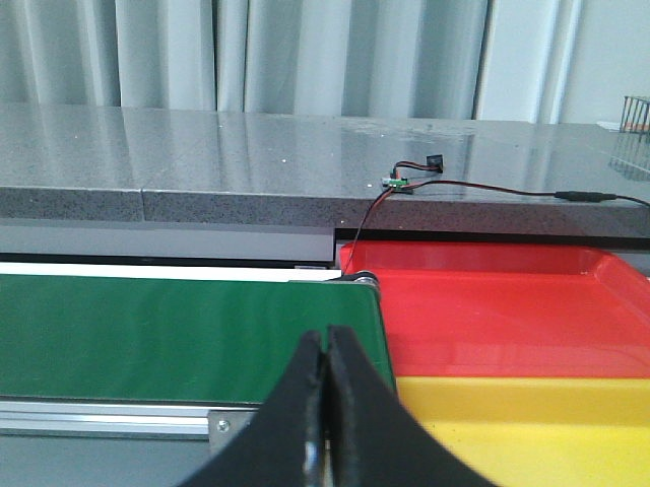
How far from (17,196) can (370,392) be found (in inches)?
23.52

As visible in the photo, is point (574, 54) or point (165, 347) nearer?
point (165, 347)

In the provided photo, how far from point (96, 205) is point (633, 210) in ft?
1.994

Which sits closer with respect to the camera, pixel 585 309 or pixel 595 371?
pixel 595 371

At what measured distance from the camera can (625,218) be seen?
575 mm

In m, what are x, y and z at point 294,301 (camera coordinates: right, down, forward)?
(-0.022, 0.056, 0.396)

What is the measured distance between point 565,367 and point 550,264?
0.192 meters

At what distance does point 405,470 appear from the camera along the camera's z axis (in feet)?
0.205

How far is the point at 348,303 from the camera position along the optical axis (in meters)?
0.395

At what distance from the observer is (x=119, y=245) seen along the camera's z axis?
602 millimetres

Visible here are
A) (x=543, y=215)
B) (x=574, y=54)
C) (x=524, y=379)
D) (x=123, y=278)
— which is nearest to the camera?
(x=524, y=379)

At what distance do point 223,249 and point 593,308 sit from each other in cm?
41.7

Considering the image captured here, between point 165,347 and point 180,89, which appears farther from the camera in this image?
point 180,89

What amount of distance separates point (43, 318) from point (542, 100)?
1.131 m

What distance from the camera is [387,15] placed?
1.164m

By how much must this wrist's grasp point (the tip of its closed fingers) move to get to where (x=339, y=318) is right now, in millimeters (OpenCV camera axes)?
(10, 33, 260)

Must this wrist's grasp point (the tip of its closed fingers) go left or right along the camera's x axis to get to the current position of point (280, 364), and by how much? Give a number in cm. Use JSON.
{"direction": "left", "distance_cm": 3.0}

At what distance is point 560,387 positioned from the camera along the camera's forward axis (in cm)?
36.8

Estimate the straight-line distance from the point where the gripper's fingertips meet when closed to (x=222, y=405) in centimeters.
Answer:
19.3

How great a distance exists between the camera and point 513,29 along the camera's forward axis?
112.2 centimetres

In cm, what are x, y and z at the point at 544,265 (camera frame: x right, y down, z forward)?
(26.6, 4.0, 60.1)

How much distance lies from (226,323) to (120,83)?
1026 mm

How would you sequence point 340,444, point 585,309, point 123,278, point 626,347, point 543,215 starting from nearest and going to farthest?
point 340,444 → point 123,278 → point 626,347 → point 585,309 → point 543,215

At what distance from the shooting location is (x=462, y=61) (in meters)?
1.167

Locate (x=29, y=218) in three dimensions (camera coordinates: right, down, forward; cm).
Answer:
(-33.4, -1.5, 57.7)

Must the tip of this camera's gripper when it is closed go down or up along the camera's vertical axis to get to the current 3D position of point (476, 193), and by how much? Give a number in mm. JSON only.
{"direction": "up", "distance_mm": 77}

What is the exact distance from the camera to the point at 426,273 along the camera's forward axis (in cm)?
59.7
